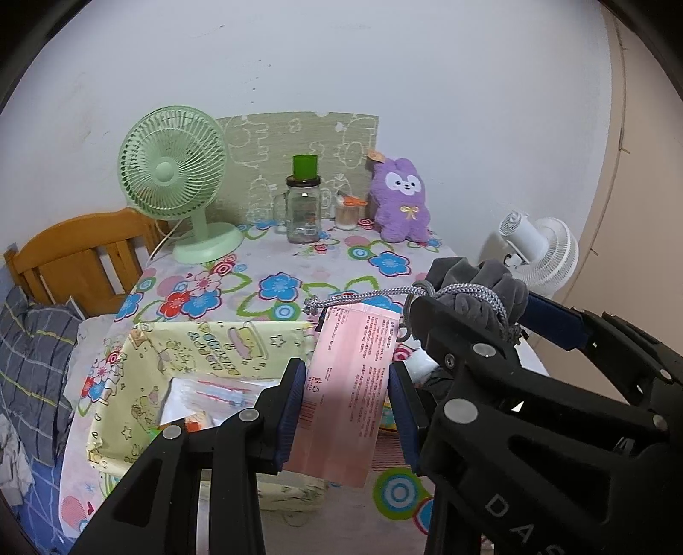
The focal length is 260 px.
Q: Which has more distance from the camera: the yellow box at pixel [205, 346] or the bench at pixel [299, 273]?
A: The bench
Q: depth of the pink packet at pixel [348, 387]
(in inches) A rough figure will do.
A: Approx. 5 in
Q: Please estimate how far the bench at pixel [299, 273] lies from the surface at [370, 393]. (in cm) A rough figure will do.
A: Approx. 39 cm
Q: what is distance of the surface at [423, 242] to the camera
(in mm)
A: Approx. 604 mm
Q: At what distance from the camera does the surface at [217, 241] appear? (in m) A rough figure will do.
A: Approx. 0.52 m
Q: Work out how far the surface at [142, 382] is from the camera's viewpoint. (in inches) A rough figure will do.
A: Approx. 8 in
